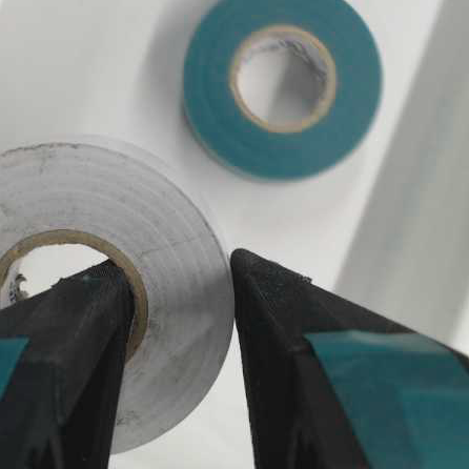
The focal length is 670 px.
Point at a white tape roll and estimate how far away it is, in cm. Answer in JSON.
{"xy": [105, 191], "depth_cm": 13.2}
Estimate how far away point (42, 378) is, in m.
0.082
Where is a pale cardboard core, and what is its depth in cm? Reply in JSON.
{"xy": [283, 70], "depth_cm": 25.2}
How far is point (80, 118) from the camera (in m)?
0.252
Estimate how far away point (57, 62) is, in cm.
25.2
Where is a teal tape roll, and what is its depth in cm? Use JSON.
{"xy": [321, 29], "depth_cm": 23.4}
